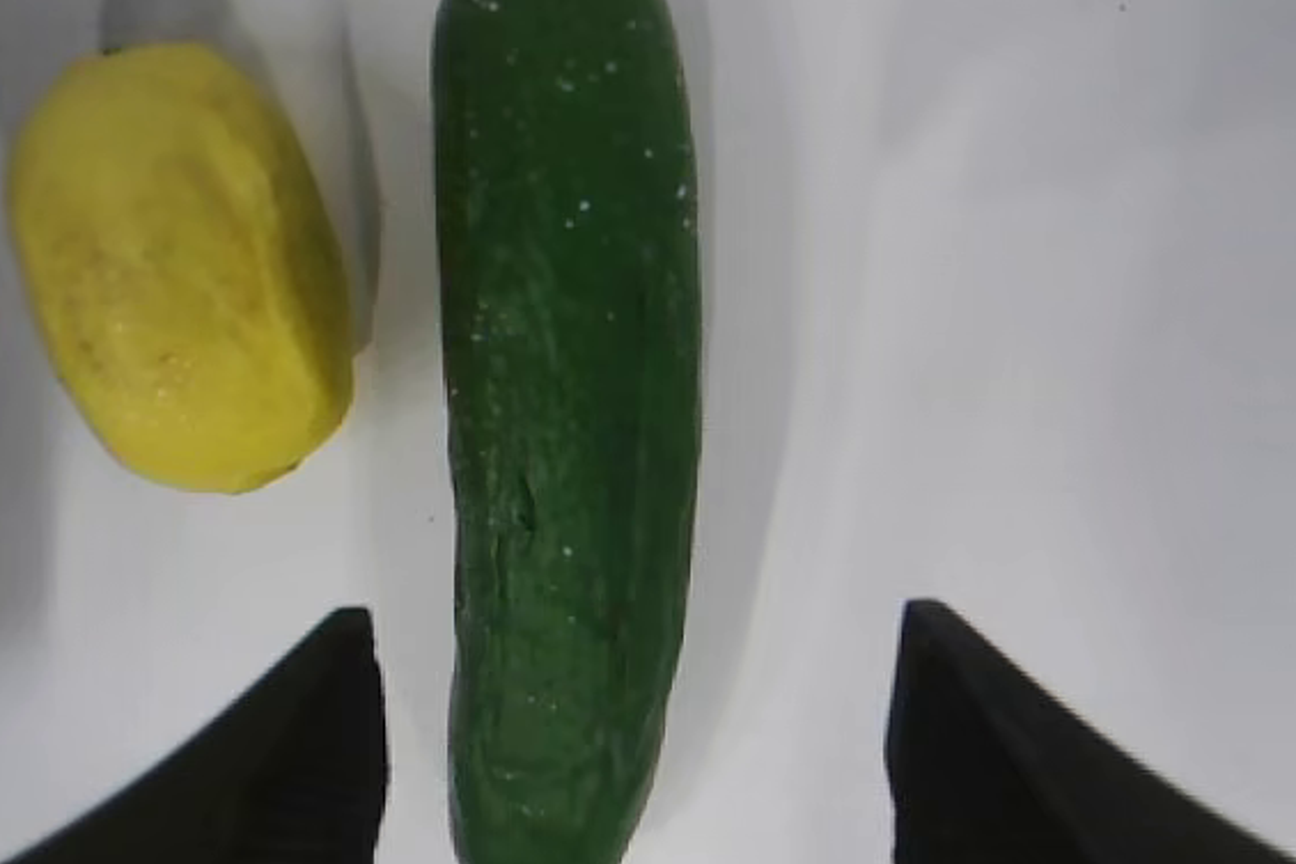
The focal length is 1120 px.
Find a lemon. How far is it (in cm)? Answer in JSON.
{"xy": [173, 237], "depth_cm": 16.7}
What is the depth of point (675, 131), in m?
0.16
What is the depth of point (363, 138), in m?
0.20
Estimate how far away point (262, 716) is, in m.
0.10
